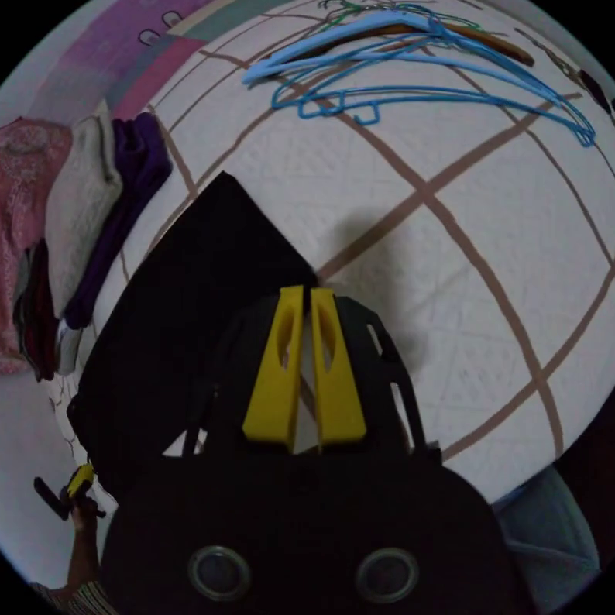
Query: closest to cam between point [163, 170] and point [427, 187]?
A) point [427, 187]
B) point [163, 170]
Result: A
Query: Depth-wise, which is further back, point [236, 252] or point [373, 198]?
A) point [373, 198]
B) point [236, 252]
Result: B
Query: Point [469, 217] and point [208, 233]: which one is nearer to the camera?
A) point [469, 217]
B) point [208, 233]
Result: A
